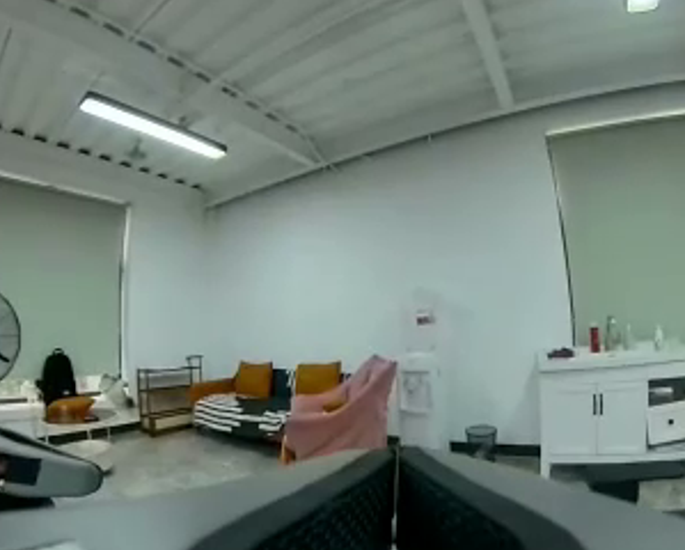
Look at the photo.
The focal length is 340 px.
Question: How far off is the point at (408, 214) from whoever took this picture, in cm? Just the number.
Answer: 288.2

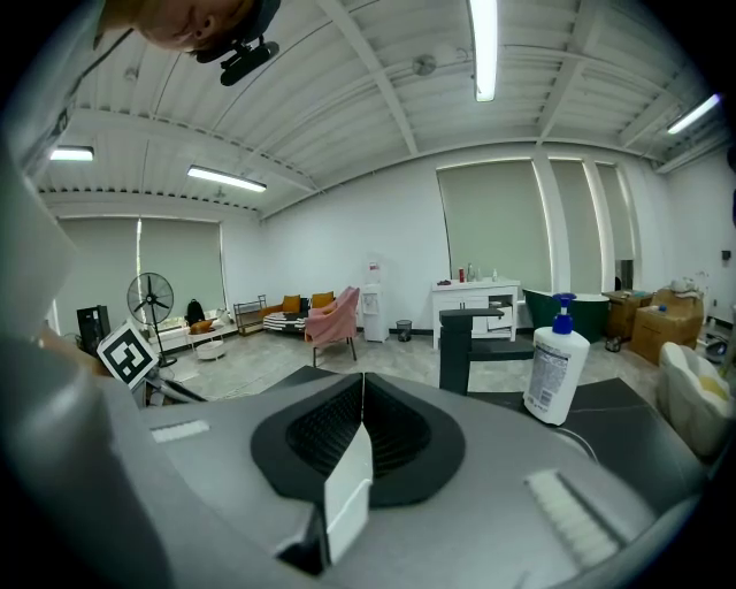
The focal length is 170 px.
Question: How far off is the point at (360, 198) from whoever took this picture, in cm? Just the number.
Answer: 269.2

